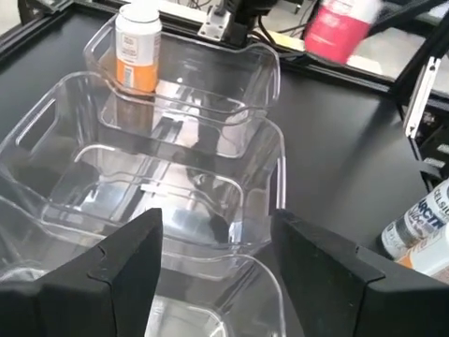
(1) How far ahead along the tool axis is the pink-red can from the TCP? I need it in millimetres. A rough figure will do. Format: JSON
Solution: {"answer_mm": 290}
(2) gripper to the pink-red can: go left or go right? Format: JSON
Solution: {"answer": "right"}
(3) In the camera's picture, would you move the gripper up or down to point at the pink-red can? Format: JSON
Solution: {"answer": "up"}
